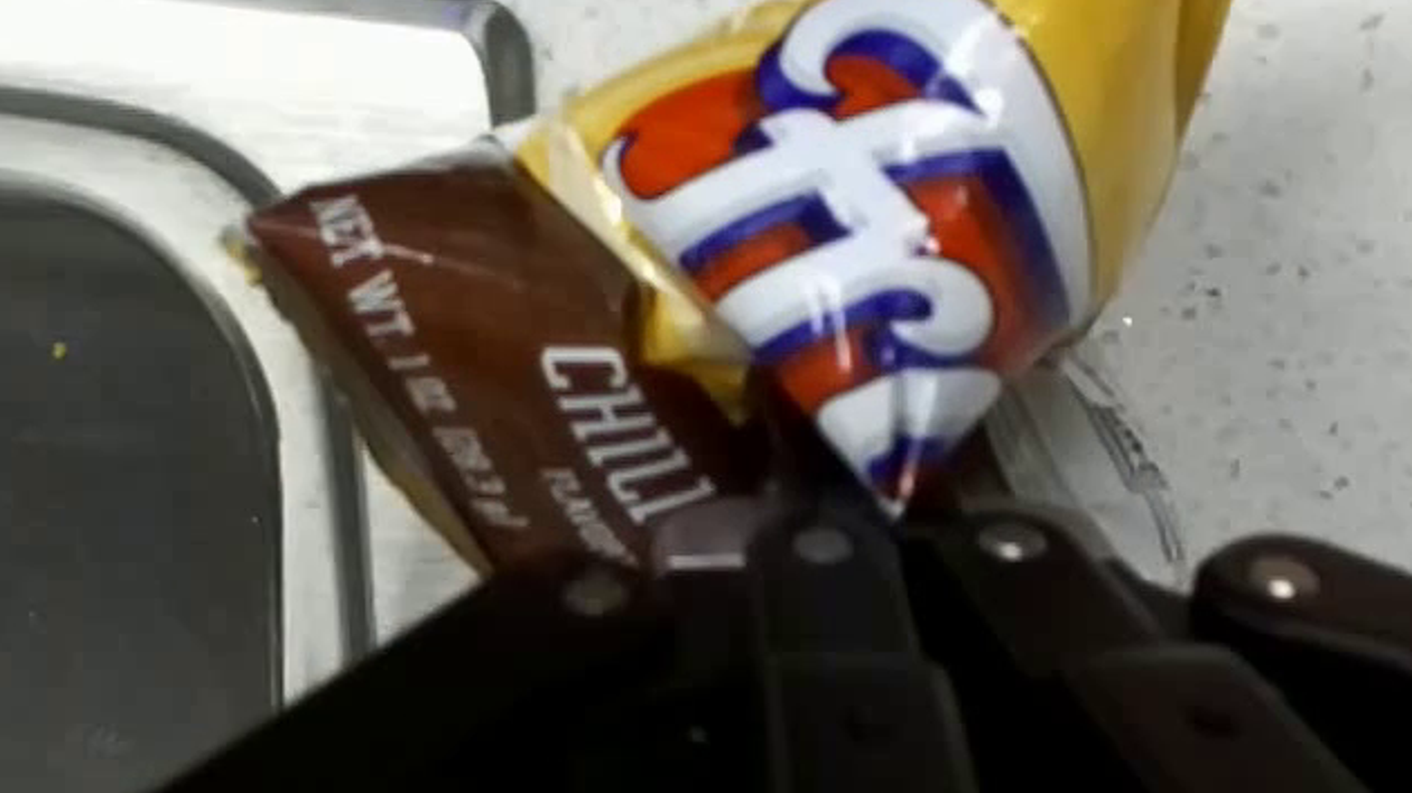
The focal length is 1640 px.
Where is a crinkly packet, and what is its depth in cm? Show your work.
Location: (807, 229)
Edge pixels: (761, 6), (967, 448)
Size in the image = √((967 - 761)² + (448 - 6)²) = 488 px
Real size ≈ 4.3 cm
Distance = focal length × real size / size in the image = 1640 × 4.3 / 488 = 14.5 cm
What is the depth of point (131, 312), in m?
0.43
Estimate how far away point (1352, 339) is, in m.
0.25
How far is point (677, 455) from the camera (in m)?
0.15
